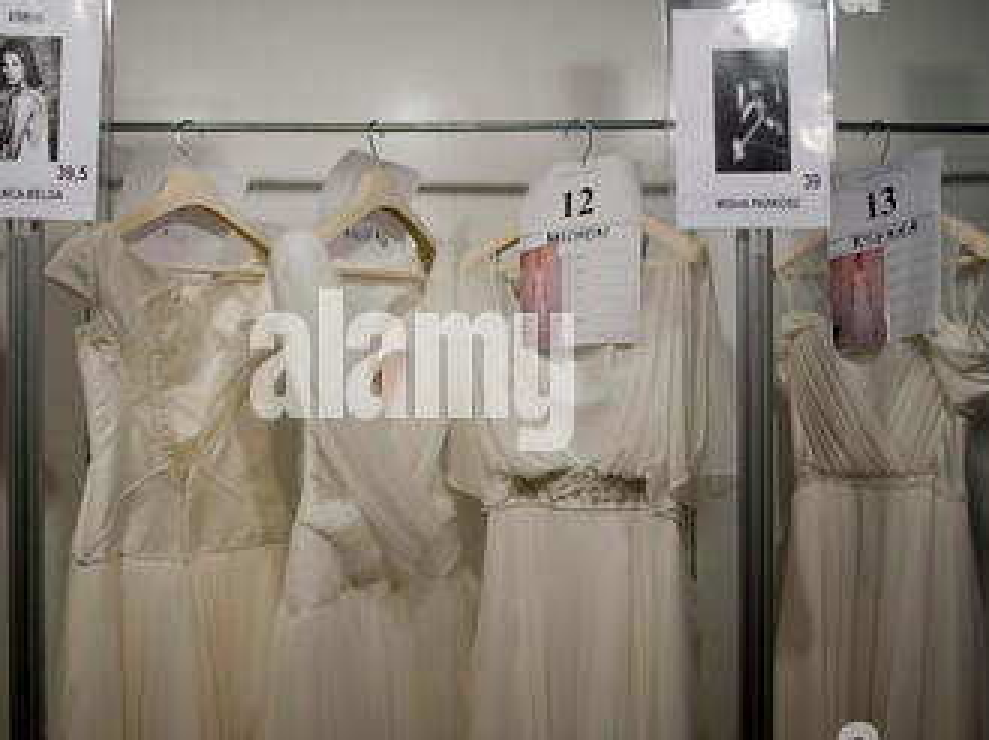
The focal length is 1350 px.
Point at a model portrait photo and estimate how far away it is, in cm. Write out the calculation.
Position in the image: (753, 109)
Edges: (747, 49), (756, 169)
Size in pixels = sqrt((756 - 747)^2 + (169 - 49)^2) = 120 px
Physical size: about 17.1 cm
Depth = focal length * physical size / size in pixels = 1350 * 17.1 / 120 = 192.4 cm
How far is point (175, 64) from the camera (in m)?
2.428
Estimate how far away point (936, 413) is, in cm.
227.6
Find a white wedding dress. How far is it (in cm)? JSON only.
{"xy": [163, 545], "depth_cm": 216.1}
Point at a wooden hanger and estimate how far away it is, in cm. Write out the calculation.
Position in the image: (647, 227)
Edges: (464, 257), (698, 242)
Size in pixels = sqrt((698 - 464)^2 + (257 - 242)^2) = 234 px
Physical size: about 36.4 cm
Depth = focal length * physical size / size in pixels = 1350 * 36.4 / 234 = 210.0 cm
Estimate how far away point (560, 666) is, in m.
2.101
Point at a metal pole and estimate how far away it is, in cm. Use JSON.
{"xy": [28, 488], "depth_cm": 194.9}
